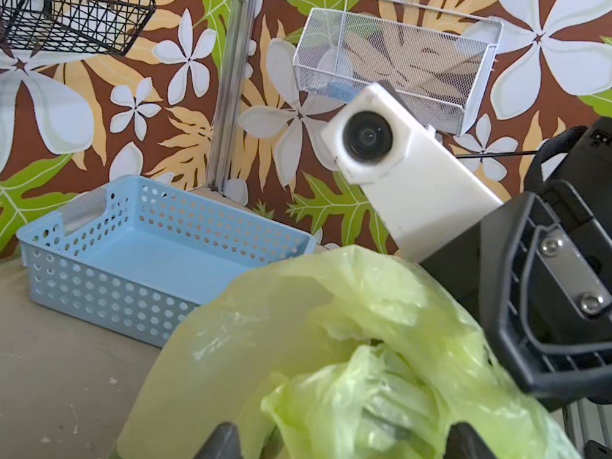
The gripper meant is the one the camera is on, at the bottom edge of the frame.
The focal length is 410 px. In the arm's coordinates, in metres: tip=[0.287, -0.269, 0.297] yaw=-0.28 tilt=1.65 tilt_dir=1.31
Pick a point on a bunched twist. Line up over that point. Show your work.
Bunched twist: at (369, 410)
Going straight down, the gripper lands at: (342, 449)
Offset right in the image: about 0.006 m
Offset up in the image: about 0.010 m
Image right, in the arm's axes = (cos(yaw), sin(yaw)) = (cos(-0.28), sin(-0.28)) = (0.961, -0.276)
Image up, in the arm's axes = (-sin(yaw), cos(yaw)) = (0.276, 0.961)
Move = offset right * image right + offset up * image up = 0.006 * (0.961, -0.276) + 0.010 * (0.276, 0.961) = (0.009, 0.008) m
Goal = tip + move = (0.287, -0.269) + (0.009, 0.008) = (0.296, -0.261) m
Length of the move = sqrt(0.009^2 + 0.008^2) = 0.012 m
Lined up before the move (within 0.02 m)? 0.012 < 0.02, so yes
